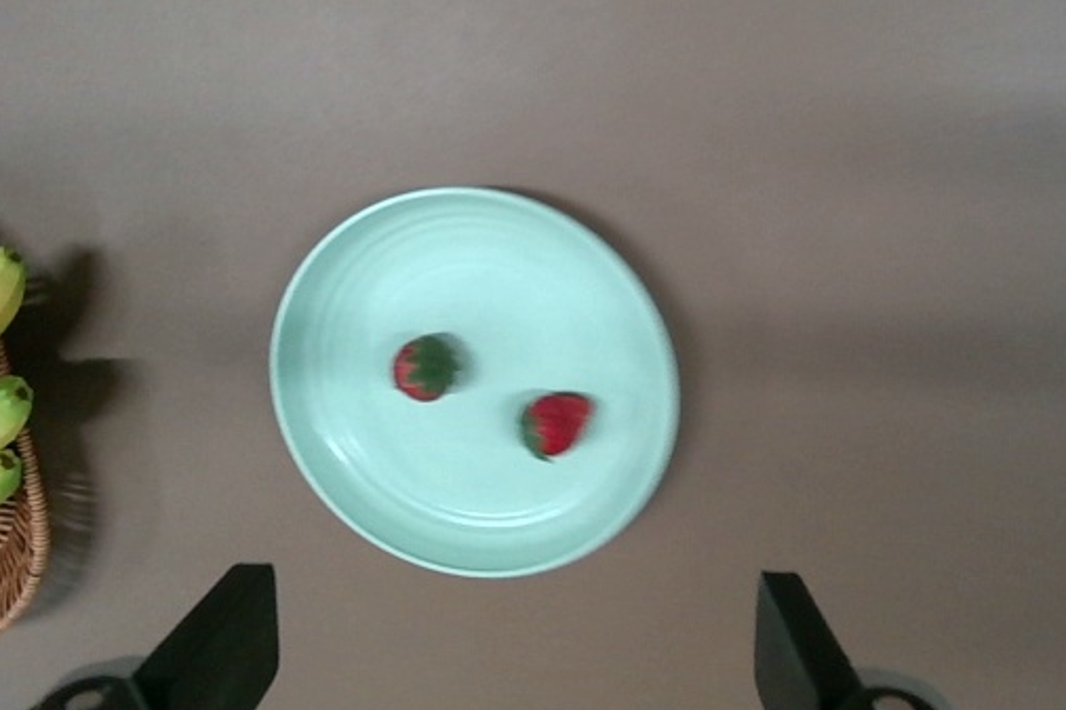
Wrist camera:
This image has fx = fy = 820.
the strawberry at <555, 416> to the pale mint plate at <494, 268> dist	76 mm
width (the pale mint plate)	199 mm
